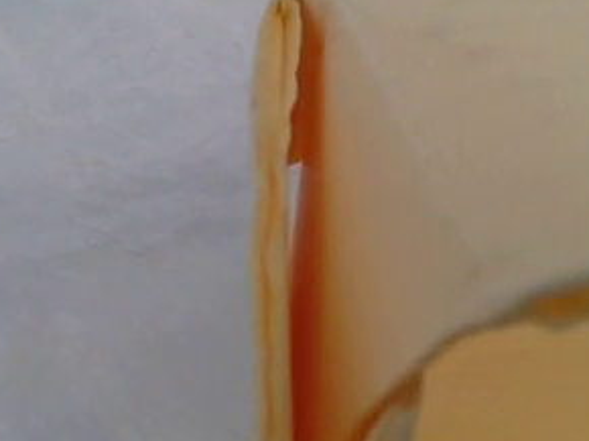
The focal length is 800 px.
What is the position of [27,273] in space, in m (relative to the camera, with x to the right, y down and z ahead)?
(-0.096, 0.019, 0.284)

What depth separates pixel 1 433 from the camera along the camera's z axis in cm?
24.7

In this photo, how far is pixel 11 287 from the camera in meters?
0.281

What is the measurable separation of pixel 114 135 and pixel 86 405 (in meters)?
0.117

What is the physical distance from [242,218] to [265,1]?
0.409 feet

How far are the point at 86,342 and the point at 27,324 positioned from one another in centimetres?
2.3

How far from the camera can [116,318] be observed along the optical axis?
270 mm

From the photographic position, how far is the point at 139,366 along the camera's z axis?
258mm

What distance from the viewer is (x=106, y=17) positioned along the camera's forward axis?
37.0cm

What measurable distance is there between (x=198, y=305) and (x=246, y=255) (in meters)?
0.026

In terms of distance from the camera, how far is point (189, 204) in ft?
0.975

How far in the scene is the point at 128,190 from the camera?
30.4cm

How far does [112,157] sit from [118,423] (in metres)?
0.113

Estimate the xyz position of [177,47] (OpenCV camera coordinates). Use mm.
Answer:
(-52, -76, 352)

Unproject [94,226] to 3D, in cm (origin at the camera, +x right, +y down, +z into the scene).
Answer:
(-7.4, 0.2, 29.5)

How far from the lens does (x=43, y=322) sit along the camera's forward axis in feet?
0.890

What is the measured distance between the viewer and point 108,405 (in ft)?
0.822
